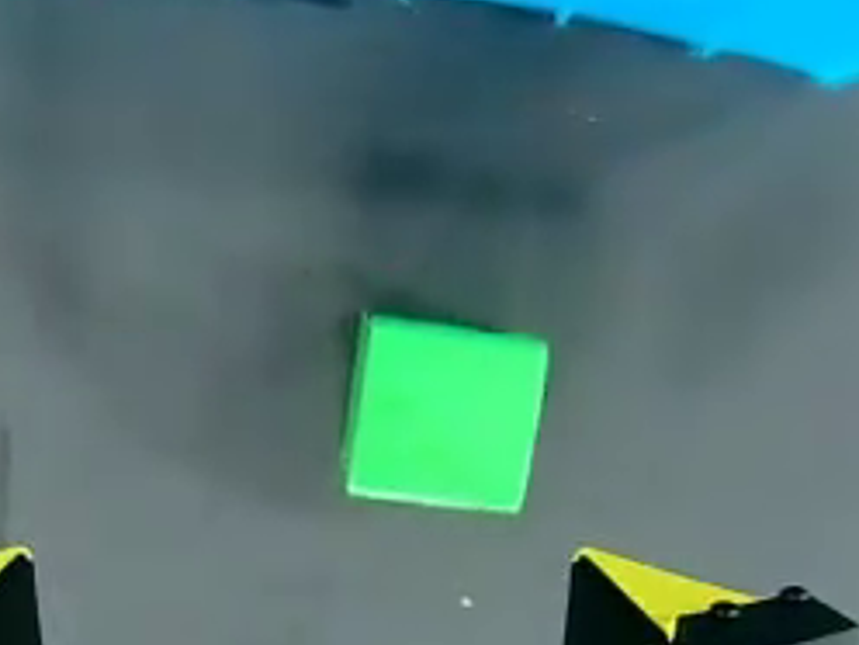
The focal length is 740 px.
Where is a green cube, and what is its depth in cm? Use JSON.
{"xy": [448, 400], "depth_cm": 11.7}
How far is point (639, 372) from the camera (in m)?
0.145
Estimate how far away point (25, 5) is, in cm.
14.6
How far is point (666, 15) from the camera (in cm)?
13.0
